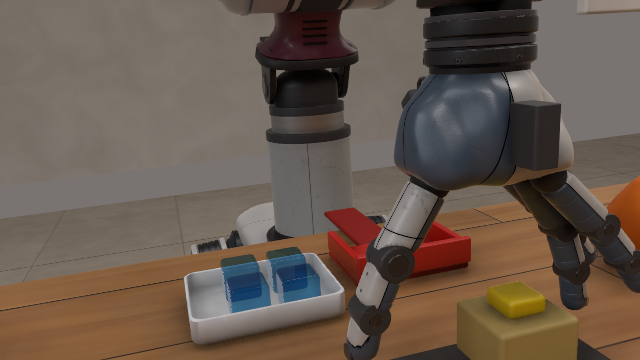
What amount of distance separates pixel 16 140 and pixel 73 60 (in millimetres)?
784

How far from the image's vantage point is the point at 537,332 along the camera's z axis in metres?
0.306

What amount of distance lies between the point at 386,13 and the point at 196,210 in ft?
9.006

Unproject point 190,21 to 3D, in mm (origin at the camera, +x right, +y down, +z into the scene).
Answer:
(-1079, -1320, 4408)

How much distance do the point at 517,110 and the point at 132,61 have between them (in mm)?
4504

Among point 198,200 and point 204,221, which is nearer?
point 204,221

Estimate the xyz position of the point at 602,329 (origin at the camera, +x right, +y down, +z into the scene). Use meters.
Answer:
(0.218, 0.115, 0.408)

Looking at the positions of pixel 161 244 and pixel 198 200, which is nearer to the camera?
pixel 161 244

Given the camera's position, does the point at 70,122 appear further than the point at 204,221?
Yes

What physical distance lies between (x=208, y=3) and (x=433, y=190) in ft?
14.759

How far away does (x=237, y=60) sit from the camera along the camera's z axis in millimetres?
4588

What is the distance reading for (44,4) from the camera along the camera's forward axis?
4.076m

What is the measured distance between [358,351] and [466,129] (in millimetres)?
137

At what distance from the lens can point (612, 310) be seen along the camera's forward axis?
0.434 metres

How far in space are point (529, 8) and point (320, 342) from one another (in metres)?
0.280

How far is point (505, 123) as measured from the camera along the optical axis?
0.260 meters

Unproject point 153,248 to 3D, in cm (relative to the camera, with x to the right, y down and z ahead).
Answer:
(-83.4, 34.3, 265.1)

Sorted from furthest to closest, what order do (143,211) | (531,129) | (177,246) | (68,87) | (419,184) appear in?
(68,87) > (143,211) > (177,246) > (419,184) > (531,129)

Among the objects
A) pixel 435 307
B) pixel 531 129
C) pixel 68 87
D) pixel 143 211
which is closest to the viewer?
pixel 531 129

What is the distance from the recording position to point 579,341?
14.68 inches

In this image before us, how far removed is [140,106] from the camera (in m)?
4.438

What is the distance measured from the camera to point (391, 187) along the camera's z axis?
3479mm

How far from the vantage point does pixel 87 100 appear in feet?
14.139
